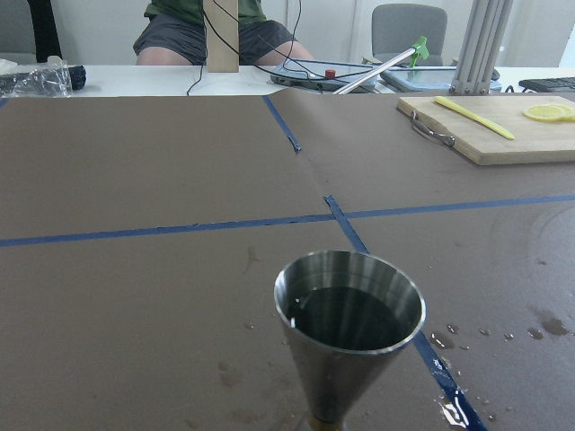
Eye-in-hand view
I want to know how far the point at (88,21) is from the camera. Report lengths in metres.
~2.224 metres.
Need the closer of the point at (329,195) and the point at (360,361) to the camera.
The point at (360,361).
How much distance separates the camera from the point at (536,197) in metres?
~0.454 metres.
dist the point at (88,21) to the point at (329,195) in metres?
~2.345 metres.
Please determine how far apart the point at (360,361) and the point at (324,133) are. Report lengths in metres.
~0.488 metres.
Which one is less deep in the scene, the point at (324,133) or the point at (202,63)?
The point at (324,133).
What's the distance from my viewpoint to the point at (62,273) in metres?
~0.310 metres.
